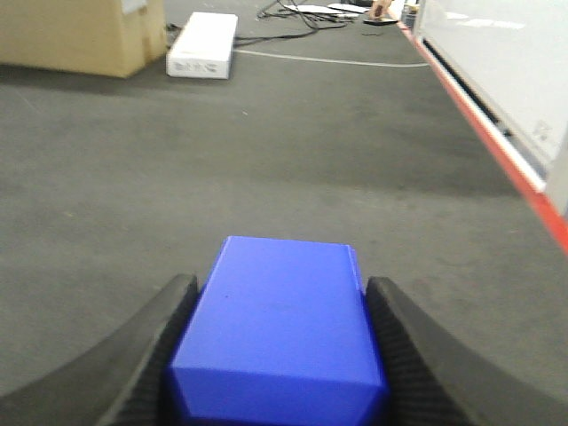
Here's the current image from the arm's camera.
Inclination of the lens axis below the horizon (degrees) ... 34
